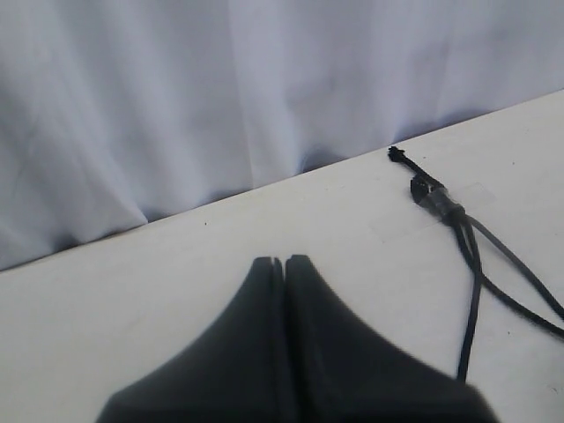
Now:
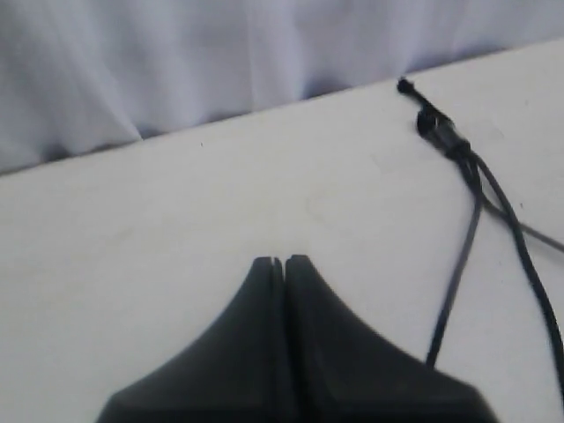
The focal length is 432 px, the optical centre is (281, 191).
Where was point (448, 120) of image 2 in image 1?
[441, 186]
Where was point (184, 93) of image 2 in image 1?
[187, 177]
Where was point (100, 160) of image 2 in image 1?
[107, 245]
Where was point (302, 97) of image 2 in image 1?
[299, 171]
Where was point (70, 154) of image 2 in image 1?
[79, 243]
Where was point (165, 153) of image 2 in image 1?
[170, 234]
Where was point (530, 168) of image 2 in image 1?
[526, 229]
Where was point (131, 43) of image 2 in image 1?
[136, 137]
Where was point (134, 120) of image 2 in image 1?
[140, 204]
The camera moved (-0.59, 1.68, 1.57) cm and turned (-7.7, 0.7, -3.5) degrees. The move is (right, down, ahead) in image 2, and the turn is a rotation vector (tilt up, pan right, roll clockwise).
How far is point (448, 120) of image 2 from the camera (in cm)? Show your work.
Same point in image 1: (441, 186)
Lens distortion: small
Without the rotation = (441, 186) rotated by (7.7, -0.7, 3.5) degrees = (438, 137)
Disparity in y = 137 − 120 = 17 px
Pixels from centre = 137 − 191 = -54 px
Depth = (focal length × move down − pixels from centre × move ahead) / disparity = (432 × 1.68 − (-54) × 1.57) / 17 = (725.76 − (-84.78)) / 17 = 810.54 / 17 = 47.7 cm
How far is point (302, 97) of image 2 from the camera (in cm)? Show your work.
Same point in image 1: (299, 171)
Lens distortion: small
Without the rotation = (299, 171) rotated by (7.7, -0.7, 3.5) degrees = (297, 113)
Disparity in y = 113 − 97 = 16 px
Pixels from centre = 113 − 191 = -78 px
Depth = (focal length × move down − pixels from centre × move ahead) / disparity = (432 × 1.68 − (-78) × 1.57) / 16 = (725.76 − (-122.46)) / 16 = 848.22 / 16 = 53.0 cm
